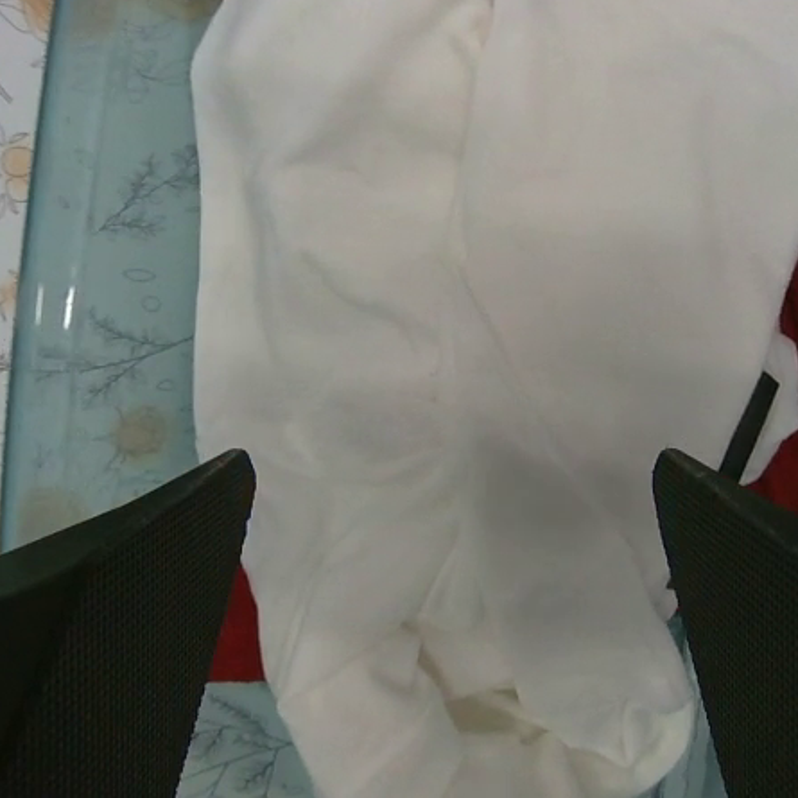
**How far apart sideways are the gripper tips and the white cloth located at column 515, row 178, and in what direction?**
1.7 cm to the right.

